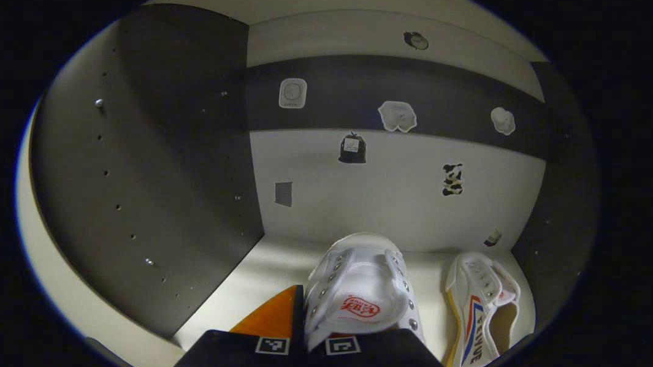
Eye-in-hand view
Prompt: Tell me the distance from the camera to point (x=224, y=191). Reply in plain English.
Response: Measured from the camera, point (x=224, y=191) is 22.8 cm away.

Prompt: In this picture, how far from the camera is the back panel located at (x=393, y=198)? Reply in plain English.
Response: The distance between the lens and the back panel located at (x=393, y=198) is 27.2 cm.

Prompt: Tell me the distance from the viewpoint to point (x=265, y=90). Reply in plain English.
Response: The distance from the camera to point (x=265, y=90) is 23.8 cm.

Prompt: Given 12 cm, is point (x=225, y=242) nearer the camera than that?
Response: nope

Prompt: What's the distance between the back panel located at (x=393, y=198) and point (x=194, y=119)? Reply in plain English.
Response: The back panel located at (x=393, y=198) and point (x=194, y=119) sit about 27.9 cm from each other.

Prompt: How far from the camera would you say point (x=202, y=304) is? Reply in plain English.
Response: The image puts point (x=202, y=304) at a depth of 16.5 cm.

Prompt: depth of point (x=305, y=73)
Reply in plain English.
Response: The camera sees point (x=305, y=73) at a depth of 21.9 cm.

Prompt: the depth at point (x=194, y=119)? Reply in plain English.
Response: From the lens, point (x=194, y=119) is about 16.1 cm away.

